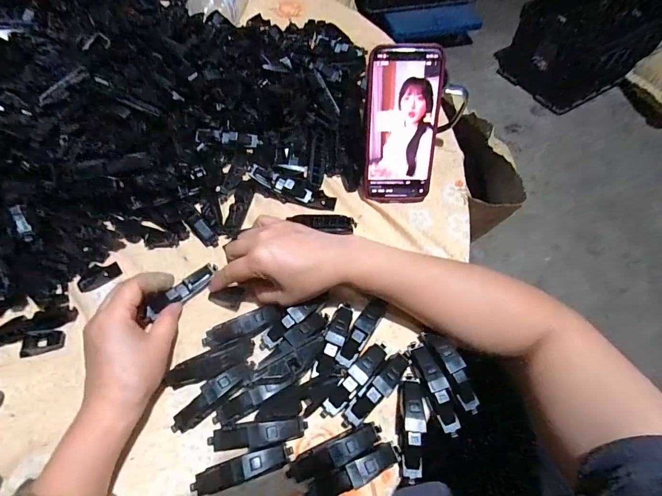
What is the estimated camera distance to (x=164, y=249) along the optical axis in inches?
15.41

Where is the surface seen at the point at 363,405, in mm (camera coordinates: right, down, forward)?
(28, 137, 308)

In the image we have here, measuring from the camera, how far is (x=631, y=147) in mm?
1203

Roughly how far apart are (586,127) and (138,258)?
145.6 centimetres

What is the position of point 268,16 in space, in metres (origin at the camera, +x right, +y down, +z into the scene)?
(-0.107, -0.396, 0.602)

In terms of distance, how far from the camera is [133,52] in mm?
408

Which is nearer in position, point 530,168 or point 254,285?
point 254,285

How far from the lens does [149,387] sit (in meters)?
0.29

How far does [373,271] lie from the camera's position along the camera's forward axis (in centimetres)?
32.3

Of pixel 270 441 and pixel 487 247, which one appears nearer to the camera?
pixel 270 441

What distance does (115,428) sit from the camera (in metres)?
0.26

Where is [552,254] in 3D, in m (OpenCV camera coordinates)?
(0.713, 0.022, 1.137)

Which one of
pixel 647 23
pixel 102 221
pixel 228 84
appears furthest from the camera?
pixel 647 23

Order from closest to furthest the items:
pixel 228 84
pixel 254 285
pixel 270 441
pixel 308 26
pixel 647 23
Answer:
1. pixel 270 441
2. pixel 254 285
3. pixel 228 84
4. pixel 308 26
5. pixel 647 23

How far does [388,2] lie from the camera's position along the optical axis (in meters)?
1.59

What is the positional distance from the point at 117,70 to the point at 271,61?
178mm

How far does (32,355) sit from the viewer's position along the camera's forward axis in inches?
13.17

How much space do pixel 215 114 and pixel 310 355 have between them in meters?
0.31

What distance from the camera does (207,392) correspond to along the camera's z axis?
11.87 inches

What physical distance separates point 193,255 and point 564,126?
1392mm

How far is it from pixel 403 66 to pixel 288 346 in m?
0.29

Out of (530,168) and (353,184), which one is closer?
(353,184)

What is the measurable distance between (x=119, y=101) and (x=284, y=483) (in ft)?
1.39
